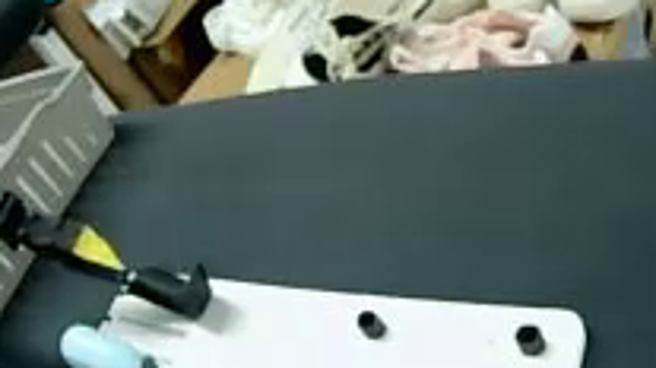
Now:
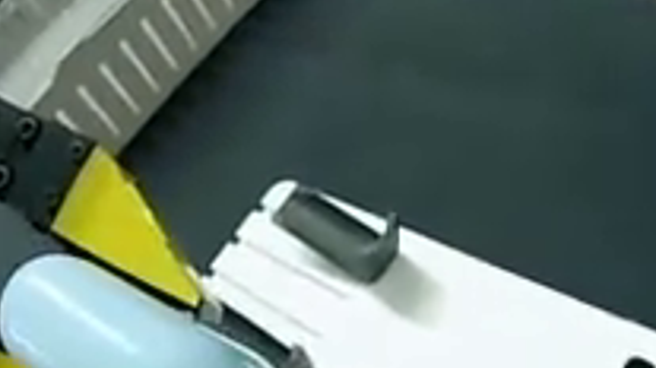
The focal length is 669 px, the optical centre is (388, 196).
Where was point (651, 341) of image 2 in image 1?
[380, 303]
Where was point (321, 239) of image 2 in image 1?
[161, 295]
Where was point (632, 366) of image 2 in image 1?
[364, 318]
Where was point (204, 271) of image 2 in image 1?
hidden
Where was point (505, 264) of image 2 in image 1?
[286, 285]
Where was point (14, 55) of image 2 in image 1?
out of view
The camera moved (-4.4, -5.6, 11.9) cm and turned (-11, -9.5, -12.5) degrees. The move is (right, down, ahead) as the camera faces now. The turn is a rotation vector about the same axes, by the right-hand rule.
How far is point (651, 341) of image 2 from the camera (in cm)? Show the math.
Same point in image 1: (380, 303)
Lens distortion: too large to triangulate
Depth by eye ≈ 21.5 cm
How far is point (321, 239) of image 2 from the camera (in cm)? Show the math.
Same point in image 1: (161, 295)
Lens distortion: too large to triangulate
Depth by eye ≈ 27.2 cm
